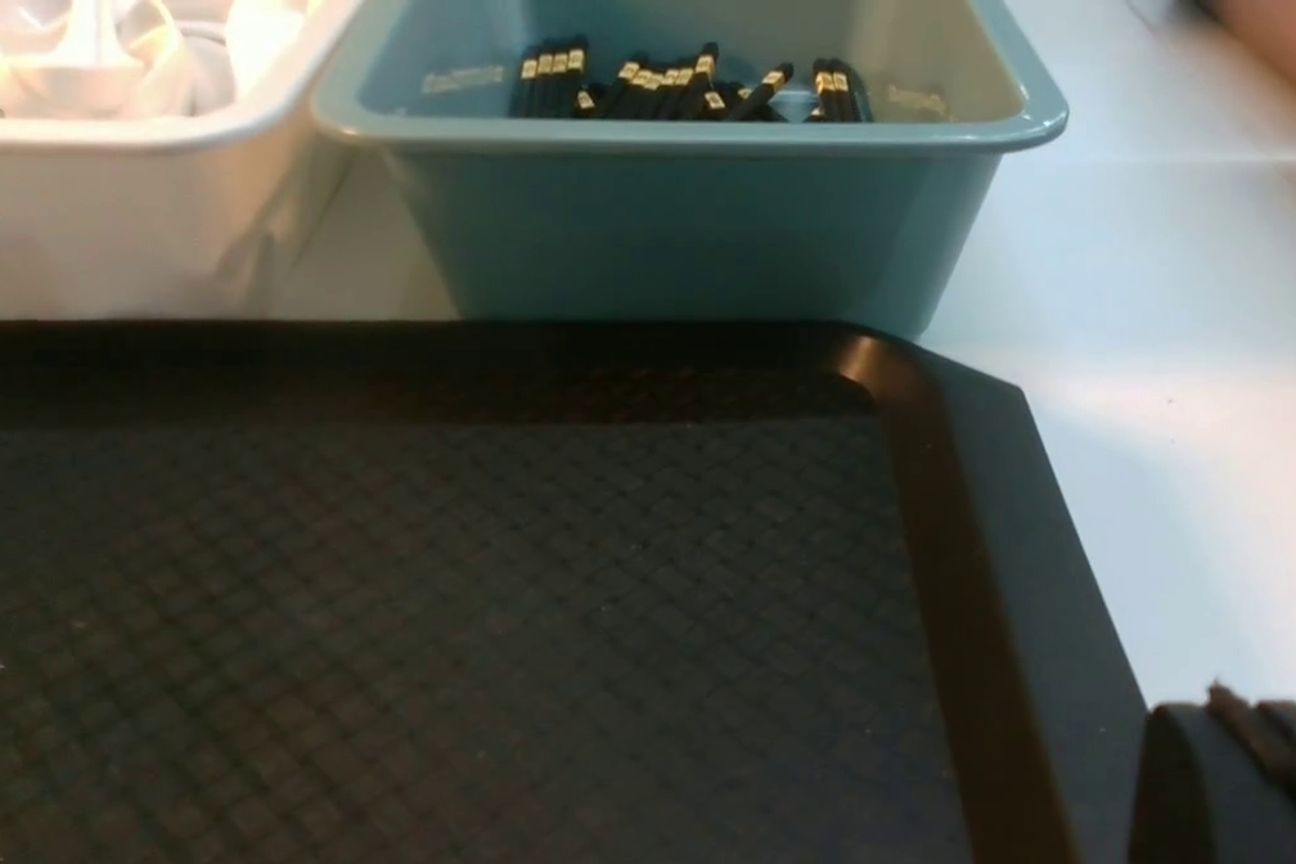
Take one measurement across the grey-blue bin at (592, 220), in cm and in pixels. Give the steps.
Real size ≈ 18.0 cm
Opposite edges: (388, 168), (995, 168)
Size in pixels = 995 − 388 = 607 px
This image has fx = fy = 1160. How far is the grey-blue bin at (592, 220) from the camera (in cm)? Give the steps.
Distance from the camera = focal length × real size ÷ size in pixels = 1160 × 18.0 ÷ 607 = 34.4 cm
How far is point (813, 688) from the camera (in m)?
0.28
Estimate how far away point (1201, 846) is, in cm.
8.8
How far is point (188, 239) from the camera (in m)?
0.36
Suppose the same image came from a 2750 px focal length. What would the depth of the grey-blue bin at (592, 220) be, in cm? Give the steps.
Distance from the camera = focal length × real size ÷ size in pixels = 2750 × 18.0 ÷ 607 = 81.5 cm
